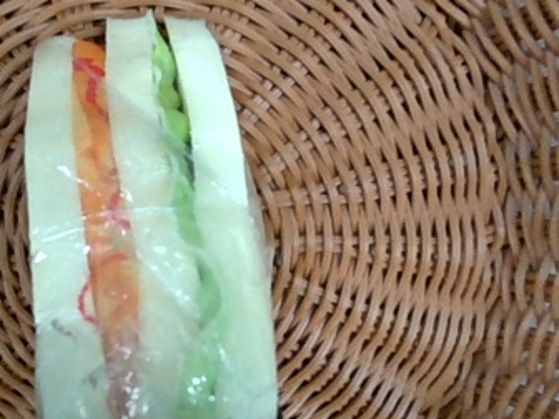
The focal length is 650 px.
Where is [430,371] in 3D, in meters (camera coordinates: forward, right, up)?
(0.209, 0.047, -0.051)

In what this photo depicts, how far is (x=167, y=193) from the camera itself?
13.4 cm

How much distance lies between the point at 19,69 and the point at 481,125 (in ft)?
0.46

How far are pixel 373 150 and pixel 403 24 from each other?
39mm

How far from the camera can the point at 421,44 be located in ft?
0.64

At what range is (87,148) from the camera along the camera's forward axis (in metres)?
0.14

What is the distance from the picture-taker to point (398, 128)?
0.20 m

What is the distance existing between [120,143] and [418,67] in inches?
3.83

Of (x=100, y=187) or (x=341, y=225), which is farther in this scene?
(x=341, y=225)

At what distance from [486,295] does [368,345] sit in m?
0.04

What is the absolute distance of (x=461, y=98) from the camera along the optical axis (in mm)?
198

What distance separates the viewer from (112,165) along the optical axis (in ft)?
0.45

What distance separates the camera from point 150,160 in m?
0.14

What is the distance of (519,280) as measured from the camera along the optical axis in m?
0.20

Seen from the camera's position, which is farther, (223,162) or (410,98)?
(410,98)

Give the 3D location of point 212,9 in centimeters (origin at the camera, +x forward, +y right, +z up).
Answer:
(18.7, -2.0, 5.9)

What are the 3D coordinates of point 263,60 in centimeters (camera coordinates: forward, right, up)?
(19.0, -0.5, 4.4)

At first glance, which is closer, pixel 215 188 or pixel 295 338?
pixel 215 188

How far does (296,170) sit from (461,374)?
8.4 cm

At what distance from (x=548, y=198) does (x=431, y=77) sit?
0.05 m

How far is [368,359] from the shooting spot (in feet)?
0.67
